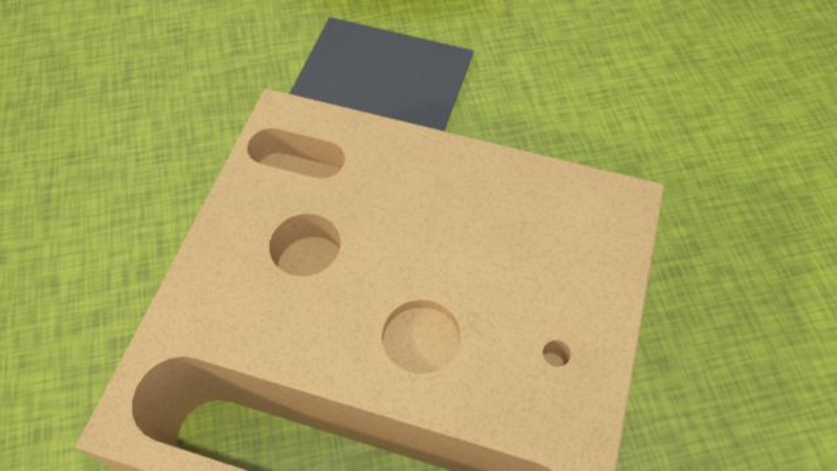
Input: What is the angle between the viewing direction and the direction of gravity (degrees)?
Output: 29
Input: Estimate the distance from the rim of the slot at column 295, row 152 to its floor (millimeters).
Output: 20
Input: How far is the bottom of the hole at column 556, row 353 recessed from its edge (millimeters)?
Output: 15
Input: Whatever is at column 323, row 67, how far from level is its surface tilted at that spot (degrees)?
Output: 0
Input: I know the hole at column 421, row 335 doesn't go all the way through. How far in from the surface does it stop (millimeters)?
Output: 8
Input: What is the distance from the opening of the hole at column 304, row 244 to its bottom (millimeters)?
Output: 21
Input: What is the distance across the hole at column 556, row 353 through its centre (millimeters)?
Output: 11
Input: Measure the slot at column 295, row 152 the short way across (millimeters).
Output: 21
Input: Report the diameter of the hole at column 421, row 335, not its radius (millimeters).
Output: 31
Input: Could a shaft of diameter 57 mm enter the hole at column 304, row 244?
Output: No.
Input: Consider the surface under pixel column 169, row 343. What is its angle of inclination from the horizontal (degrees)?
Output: 0
